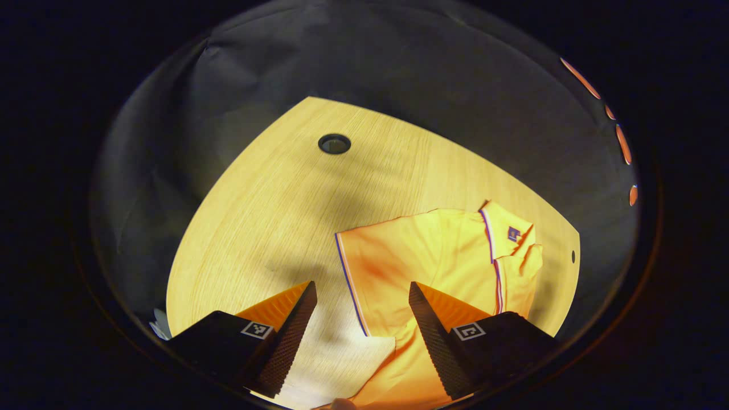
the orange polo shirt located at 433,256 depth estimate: 9 in.
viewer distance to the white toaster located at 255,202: No white toaster visible.
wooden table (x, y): 273,199
